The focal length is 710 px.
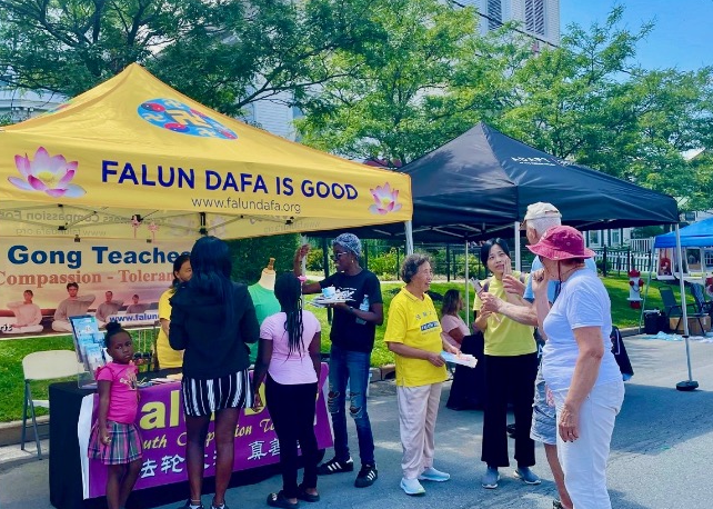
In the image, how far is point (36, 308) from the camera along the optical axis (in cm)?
738

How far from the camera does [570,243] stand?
3600mm

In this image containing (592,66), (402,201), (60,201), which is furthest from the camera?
(592,66)

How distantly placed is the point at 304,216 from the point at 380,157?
9688 millimetres

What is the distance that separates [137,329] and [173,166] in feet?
12.1

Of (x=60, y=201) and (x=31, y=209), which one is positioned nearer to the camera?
(x=60, y=201)

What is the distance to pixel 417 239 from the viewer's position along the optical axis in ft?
34.8

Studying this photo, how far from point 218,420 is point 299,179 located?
1.96 m

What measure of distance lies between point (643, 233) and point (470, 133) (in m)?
24.4

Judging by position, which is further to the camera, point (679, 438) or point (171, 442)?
point (679, 438)

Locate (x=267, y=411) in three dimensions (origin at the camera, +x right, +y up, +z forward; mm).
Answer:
(-703, -1235, 5568)

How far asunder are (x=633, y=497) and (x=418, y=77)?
398 inches

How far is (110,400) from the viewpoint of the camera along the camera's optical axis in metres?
4.44

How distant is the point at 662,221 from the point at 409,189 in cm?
402

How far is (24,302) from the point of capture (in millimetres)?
7318

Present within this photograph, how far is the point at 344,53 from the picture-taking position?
1123 centimetres

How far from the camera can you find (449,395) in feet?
28.9

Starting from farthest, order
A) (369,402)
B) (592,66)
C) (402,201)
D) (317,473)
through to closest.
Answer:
(592,66), (369,402), (402,201), (317,473)

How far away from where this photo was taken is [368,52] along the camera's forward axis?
10.1m

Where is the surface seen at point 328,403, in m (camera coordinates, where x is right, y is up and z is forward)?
(-0.23, -1.23, 5.84)

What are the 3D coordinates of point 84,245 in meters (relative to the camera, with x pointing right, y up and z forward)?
(-2.95, 0.10, 7.65)

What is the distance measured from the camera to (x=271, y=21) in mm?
9325

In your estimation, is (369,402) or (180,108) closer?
(180,108)
